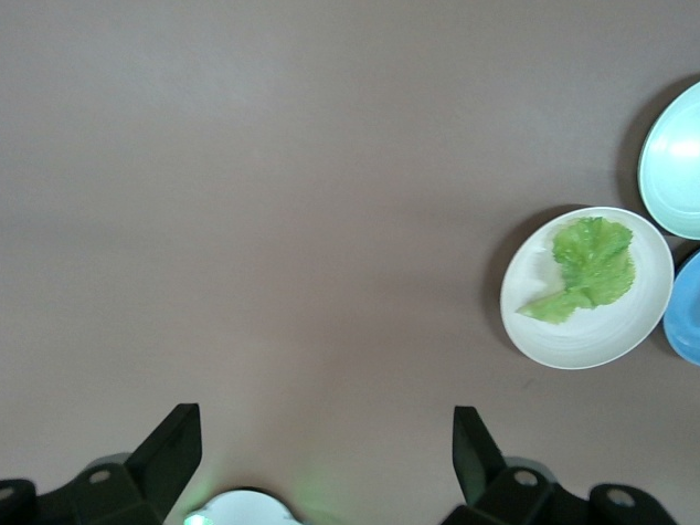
Q1. If you measured from the camera, would point (339, 417) or point (659, 150) be closer?
A1. point (659, 150)

Q2. Does point (643, 84) appear closer to the camera than point (223, 451) in this picture? (yes/no)
A2. Yes.

Q3. Which of these two is further from the camera: point (336, 143), point (299, 381)?
A3. point (299, 381)

Q4. Quick one: depth of point (683, 273) in meters? Just the number.
A4. 0.554

Q5. I need the actual distance from point (339, 417) to point (299, 381), not the on-screen one. Measure in meters. Just the number.
A5. 0.083

